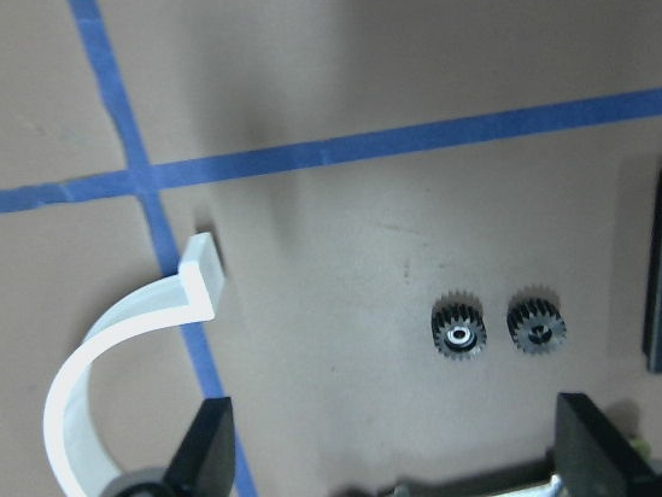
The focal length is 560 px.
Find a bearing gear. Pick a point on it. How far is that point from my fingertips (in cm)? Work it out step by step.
Where the fingertips would meet: pixel (391, 410), depth ≈ 16.0 cm
Bearing gear: pixel (535, 325), depth ≈ 22.3 cm
Ahead = object depth - fingertip depth = 22.3 - 16.0 = 6.3 cm
Right of the fingertips ≈ 6.3 cm
Down from the fingertips ≈ -1.1 cm
Straight-line distance = √(ahead² + right² + down²) = √(6.3² + 6.3² + (-1.1)²) = 9.0 cm
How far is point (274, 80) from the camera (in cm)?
19.8
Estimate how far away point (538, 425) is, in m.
0.255
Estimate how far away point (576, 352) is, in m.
0.239
